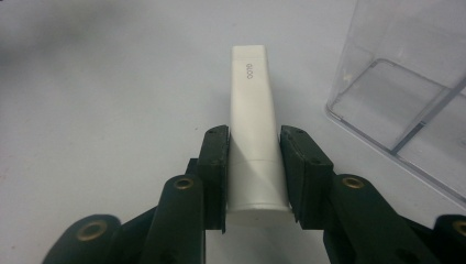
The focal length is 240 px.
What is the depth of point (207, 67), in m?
0.17
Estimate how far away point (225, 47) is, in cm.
18.1
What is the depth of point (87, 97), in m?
0.17
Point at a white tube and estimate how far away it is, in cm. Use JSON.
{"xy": [257, 196], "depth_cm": 7.4}
